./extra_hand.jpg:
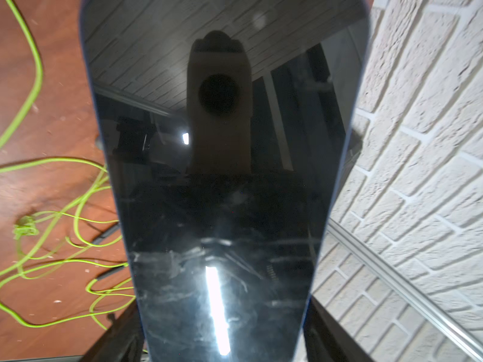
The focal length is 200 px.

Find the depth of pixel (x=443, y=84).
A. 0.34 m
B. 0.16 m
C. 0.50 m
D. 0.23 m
A. 0.34 m
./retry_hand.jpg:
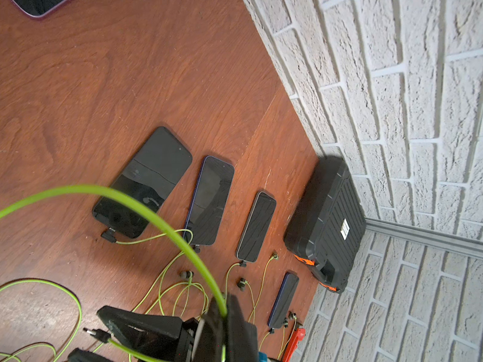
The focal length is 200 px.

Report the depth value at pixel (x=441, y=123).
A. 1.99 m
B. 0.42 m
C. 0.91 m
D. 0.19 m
B. 0.42 m
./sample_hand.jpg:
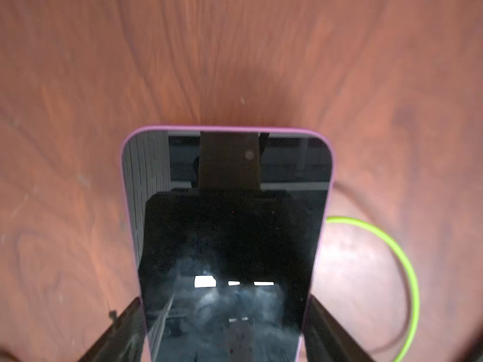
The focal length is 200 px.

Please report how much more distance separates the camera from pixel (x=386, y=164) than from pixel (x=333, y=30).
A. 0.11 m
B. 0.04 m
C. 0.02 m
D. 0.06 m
C. 0.02 m
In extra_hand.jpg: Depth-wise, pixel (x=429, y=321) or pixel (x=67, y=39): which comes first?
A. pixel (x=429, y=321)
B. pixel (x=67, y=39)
B. pixel (x=67, y=39)
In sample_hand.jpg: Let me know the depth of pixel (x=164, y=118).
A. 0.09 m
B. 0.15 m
A. 0.09 m
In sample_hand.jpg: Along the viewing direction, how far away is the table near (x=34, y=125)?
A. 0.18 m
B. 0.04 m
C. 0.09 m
C. 0.09 m
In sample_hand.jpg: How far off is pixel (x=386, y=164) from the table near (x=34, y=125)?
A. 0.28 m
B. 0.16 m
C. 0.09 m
B. 0.16 m
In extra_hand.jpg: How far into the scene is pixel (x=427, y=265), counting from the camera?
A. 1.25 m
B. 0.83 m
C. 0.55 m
C. 0.55 m
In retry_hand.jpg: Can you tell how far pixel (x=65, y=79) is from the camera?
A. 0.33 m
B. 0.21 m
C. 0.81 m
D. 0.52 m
B. 0.21 m
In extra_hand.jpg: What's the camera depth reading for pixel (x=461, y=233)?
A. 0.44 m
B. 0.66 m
A. 0.44 m
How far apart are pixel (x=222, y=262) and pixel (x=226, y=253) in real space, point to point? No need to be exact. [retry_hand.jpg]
0.02 m
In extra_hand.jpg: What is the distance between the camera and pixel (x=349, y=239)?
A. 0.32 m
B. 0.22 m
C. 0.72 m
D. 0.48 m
C. 0.72 m
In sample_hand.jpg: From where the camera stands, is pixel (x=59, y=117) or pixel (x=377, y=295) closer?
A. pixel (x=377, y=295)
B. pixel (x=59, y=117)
B. pixel (x=59, y=117)
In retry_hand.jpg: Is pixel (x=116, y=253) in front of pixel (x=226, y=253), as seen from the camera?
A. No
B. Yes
B. Yes
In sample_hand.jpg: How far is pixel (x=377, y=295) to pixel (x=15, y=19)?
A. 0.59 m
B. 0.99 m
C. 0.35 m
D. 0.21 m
D. 0.21 m
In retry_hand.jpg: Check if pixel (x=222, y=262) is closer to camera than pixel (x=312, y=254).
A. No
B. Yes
B. Yes
